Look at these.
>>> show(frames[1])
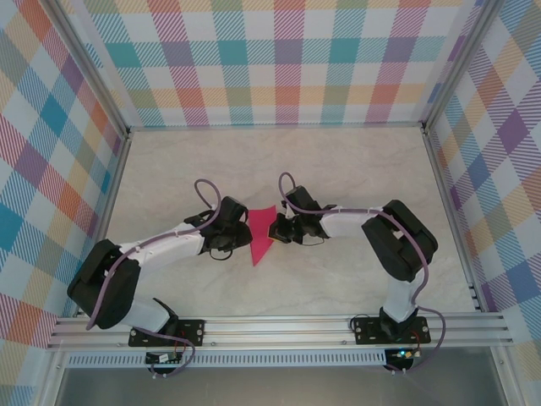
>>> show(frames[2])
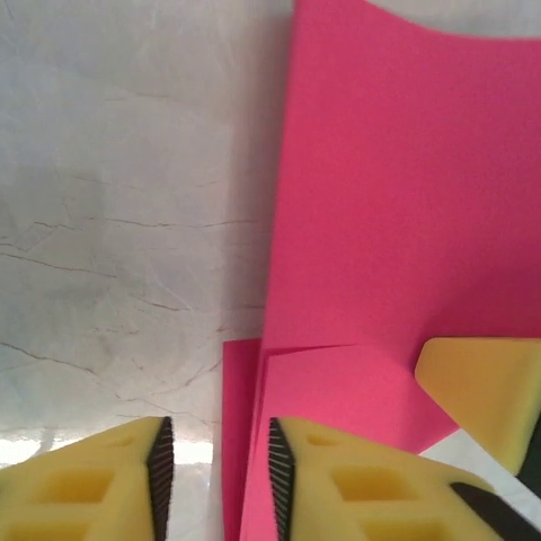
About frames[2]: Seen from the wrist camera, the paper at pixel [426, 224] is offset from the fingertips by 7.0 centimeters right.
